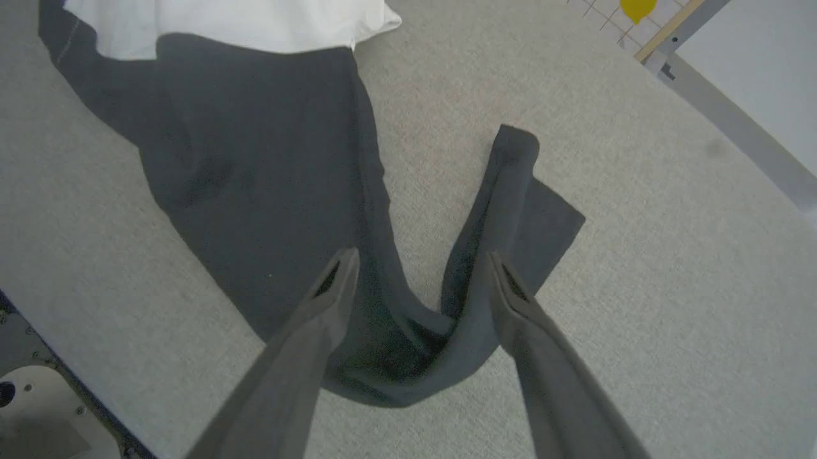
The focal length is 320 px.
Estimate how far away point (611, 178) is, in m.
0.242
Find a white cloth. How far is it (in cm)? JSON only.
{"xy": [276, 26], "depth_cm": 18.4}
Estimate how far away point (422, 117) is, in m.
0.225
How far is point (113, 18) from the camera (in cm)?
20.0
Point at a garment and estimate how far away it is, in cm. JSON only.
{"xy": [245, 120], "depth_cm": 18.7}
